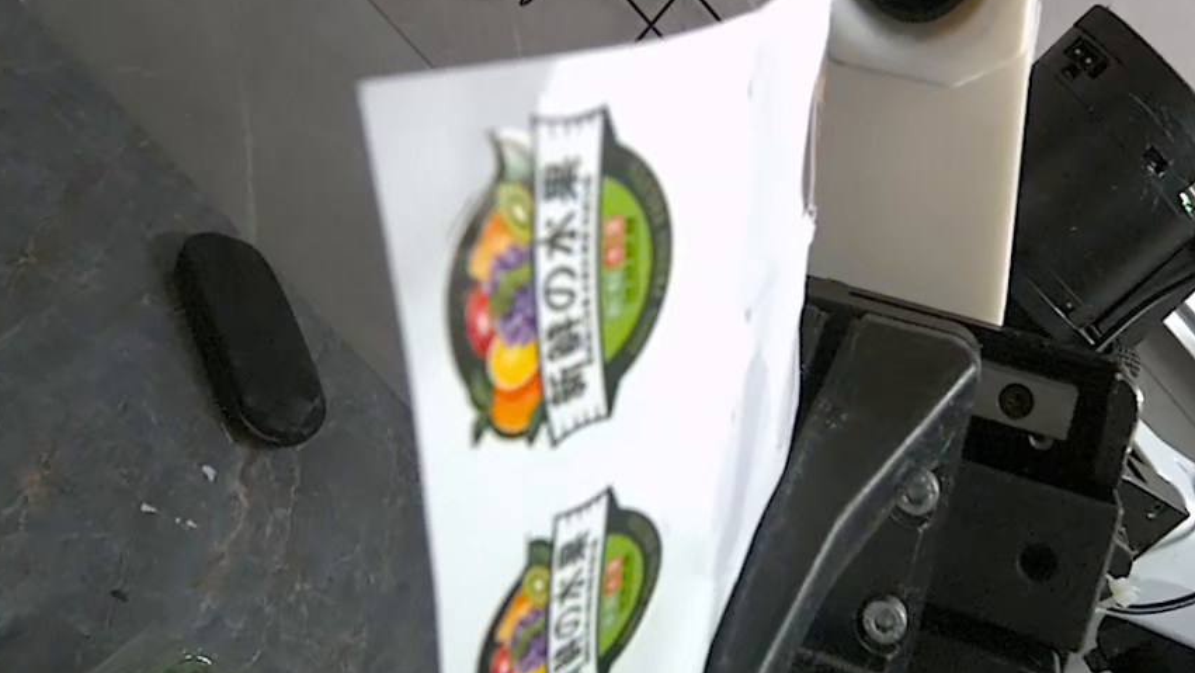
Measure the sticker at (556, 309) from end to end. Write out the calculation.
Real span: about 2.3 cm
Opposite edges: (552, 440), (564, 117)
Span in pixels = sqrt((564 - 552)^2 + (440 - 117)^2) = 323 px
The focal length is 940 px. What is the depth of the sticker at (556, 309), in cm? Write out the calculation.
Distance from the camera = focal length * real span / span in pixels = 940 * 2.3 / 323 = 6.7 cm
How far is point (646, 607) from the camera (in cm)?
8.8
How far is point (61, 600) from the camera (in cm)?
45.8
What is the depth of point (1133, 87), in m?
0.213
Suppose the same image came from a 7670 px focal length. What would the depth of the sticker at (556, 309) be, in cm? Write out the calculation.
Distance from the camera = focal length * real span / span in pixels = 7670 * 2.3 / 323 = 54.6 cm
